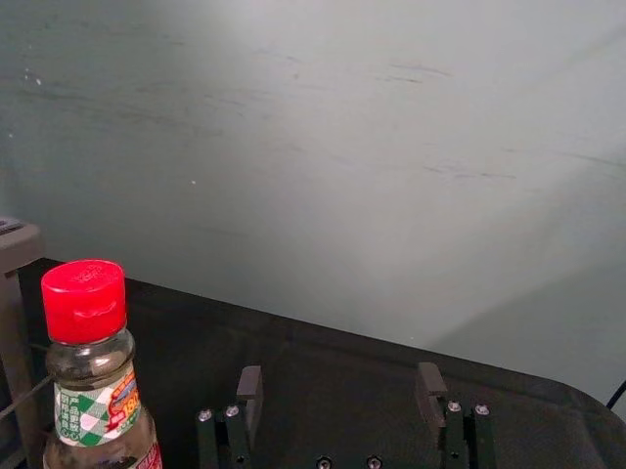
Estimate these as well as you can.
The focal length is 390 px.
| the spot at x=106, y=378 camera distance | 16.3 cm |
| depth of the spot at x=321, y=412 | 31.3 cm |
| camera-to-spot at x=145, y=374 distance | 33.0 cm |
| the spot at x=41, y=216 z-depth | 84.9 cm |
| the spot at x=337, y=88 observed depth | 62.1 cm |
